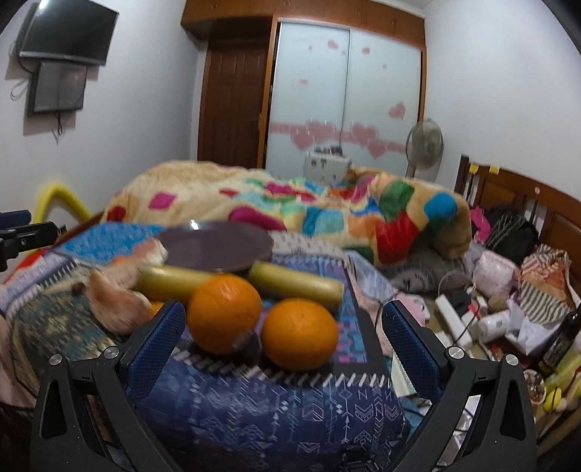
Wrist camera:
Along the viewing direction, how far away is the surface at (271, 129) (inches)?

About 79.8 in.

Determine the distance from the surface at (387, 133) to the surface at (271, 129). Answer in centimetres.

About 110.6 cm.

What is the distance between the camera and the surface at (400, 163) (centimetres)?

About 204.2 cm.

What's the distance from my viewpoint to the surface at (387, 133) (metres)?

About 1.948 m.

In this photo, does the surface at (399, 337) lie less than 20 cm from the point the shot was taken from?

Yes.

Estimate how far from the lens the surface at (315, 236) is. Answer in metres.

About 0.629 m.

